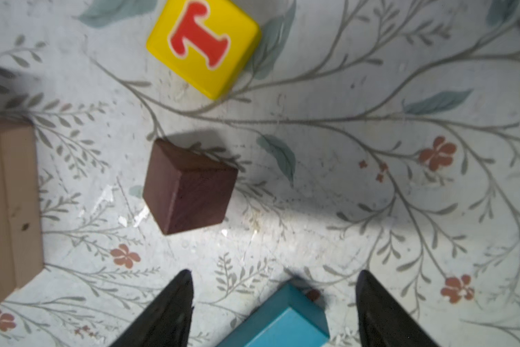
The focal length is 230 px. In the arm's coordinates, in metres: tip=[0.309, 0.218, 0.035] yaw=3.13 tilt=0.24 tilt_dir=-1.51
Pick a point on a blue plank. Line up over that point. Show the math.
Blue plank: at (278, 328)
Spot straight below the gripper: (273, 243)
Gap right in the image ~ 0.002 m
Gap up in the image ~ -0.037 m
Image right, in the arm's axes = (cos(yaw), sin(yaw)) = (cos(3.13), sin(3.13)) = (-1.000, 0.012)
Image up, in the arm's axes = (-sin(yaw), cos(yaw)) = (-0.012, -1.000)
Move = gap right * image right + gap up * image up = 0.002 * (-1.000, 0.012) + (-0.037) * (-0.012, -1.000) = (-0.002, 0.037) m
Goal = tip + move = (0.309, 0.218) + (-0.002, 0.037) = (0.307, 0.255) m
Length of the move = sqrt((-0.002)**2 + 0.037**2) = 0.037 m
Lined up before the move (within 0.02 m)? 0.037 >= 0.02, so no
